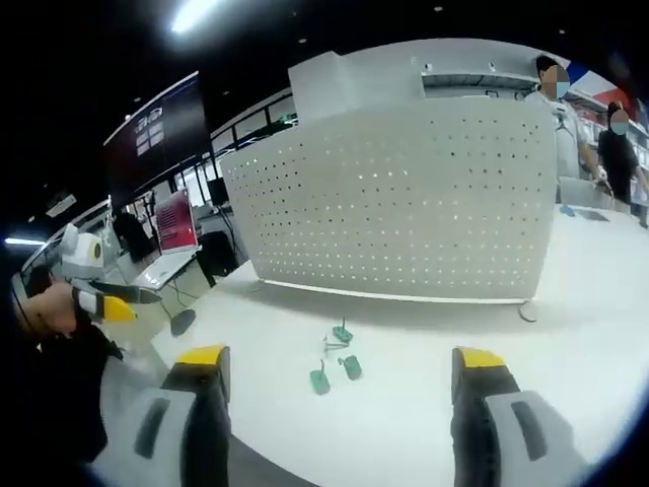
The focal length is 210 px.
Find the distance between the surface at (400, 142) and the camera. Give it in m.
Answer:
0.293
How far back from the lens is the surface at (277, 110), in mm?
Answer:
3307
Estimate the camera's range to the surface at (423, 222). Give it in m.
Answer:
0.339
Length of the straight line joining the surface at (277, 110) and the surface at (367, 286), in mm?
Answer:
4112
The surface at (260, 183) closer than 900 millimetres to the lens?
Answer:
yes
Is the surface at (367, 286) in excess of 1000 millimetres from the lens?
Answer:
no
